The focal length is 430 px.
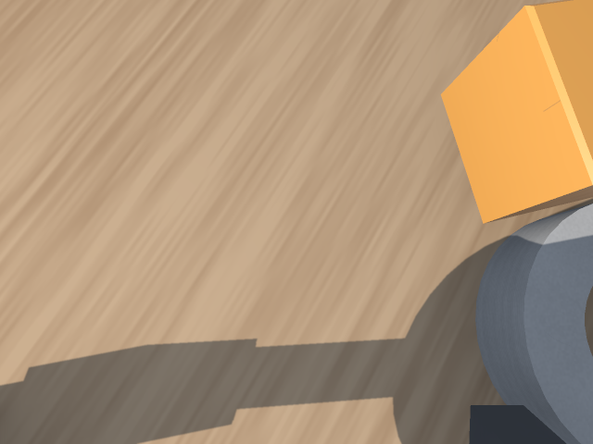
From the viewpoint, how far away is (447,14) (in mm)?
127

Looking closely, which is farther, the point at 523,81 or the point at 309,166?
the point at 309,166

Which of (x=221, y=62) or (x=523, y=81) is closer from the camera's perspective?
(x=523, y=81)

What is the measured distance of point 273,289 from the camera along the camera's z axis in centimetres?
10.4

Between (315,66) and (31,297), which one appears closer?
(31,297)

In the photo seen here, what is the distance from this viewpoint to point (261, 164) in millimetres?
110

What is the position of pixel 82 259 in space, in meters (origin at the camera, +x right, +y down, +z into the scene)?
(-0.050, 0.009, 0.099)

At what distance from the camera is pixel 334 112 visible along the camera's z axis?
116 mm

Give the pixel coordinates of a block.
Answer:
(528, 112)

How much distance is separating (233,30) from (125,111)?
1.43 inches

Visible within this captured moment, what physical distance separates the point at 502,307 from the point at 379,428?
0.040 metres

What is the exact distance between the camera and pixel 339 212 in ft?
0.362

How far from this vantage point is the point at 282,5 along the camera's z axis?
0.120 metres

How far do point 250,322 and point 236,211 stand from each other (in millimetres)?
27

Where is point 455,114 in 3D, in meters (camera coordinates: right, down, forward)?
(0.043, -0.029, 0.116)

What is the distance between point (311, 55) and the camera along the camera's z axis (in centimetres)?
11.8

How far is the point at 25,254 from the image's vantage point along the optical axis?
98mm

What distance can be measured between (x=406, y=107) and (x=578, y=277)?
0.060 m
